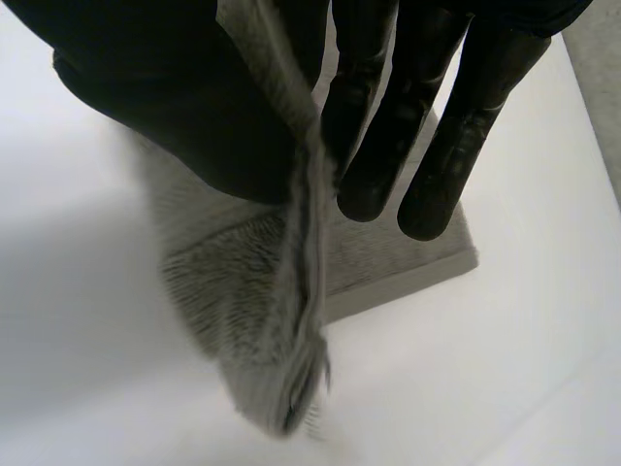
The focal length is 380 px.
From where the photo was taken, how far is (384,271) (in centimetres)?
37.6

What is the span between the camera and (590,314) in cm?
50.3

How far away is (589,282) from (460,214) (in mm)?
240

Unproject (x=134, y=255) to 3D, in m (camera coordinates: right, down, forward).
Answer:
(-0.128, 0.019, 0.282)

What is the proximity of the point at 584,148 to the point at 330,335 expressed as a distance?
0.48 metres

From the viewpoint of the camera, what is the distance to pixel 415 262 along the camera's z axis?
1.292 ft

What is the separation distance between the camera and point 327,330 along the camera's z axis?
346 mm

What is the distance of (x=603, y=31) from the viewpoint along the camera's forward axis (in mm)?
537

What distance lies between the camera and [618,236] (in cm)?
55.1

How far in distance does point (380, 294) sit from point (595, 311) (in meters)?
0.35

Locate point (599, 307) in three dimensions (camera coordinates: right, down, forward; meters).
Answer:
(0.394, 0.105, 0.511)

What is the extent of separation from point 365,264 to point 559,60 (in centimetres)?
46.6

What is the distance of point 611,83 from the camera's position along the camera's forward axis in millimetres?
539

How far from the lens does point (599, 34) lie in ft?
1.77

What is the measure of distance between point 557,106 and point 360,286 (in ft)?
1.36

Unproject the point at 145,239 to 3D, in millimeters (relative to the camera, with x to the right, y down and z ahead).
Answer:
(-121, 7, 284)

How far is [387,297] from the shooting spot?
373mm
